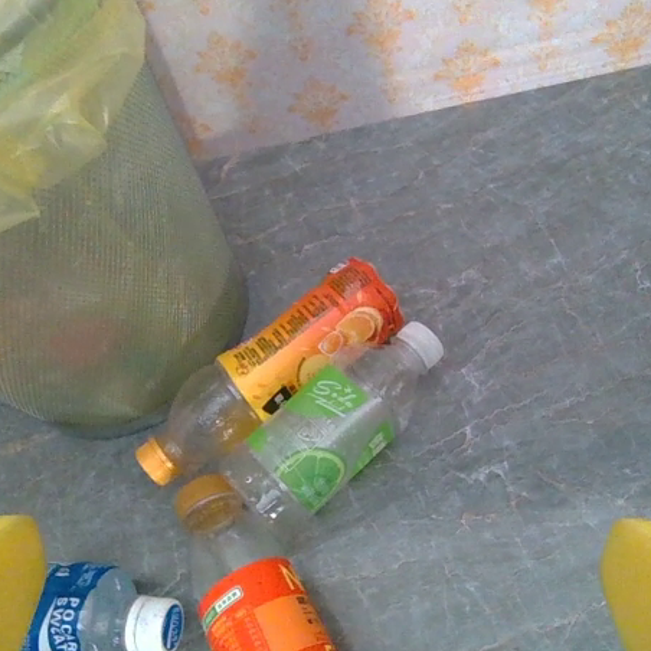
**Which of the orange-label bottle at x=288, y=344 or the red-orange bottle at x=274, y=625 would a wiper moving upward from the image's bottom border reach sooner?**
the red-orange bottle

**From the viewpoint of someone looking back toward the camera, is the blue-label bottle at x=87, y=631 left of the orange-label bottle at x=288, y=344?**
no

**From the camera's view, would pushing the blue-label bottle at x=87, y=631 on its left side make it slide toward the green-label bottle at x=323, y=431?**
yes

